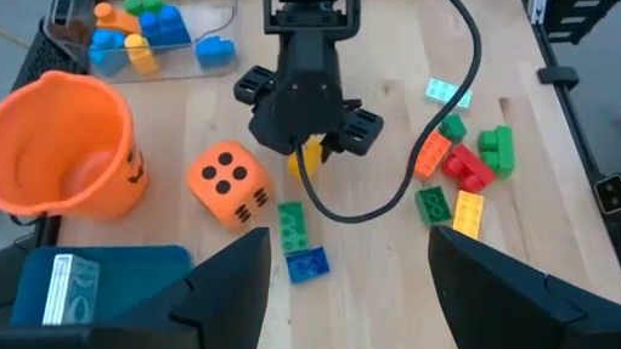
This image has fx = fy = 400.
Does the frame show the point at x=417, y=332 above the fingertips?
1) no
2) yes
1
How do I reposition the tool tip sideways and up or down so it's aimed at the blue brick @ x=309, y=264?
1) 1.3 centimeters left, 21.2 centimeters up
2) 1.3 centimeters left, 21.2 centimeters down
2
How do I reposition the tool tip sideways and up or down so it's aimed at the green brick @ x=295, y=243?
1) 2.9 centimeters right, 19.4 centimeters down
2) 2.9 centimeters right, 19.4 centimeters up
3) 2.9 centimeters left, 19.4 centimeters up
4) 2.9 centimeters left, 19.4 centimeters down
4
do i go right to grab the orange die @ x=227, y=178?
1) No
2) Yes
1
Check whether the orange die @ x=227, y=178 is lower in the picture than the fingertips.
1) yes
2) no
2
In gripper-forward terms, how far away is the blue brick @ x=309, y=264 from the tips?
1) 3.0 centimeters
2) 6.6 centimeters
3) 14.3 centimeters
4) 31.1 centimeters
4
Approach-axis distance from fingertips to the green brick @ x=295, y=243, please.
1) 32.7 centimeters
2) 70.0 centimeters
1
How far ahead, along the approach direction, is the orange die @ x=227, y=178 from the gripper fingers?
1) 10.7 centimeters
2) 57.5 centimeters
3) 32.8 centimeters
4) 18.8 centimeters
3
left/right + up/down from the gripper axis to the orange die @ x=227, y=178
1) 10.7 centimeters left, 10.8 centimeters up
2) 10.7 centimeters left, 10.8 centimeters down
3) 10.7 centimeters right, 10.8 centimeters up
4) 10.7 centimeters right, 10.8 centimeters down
2
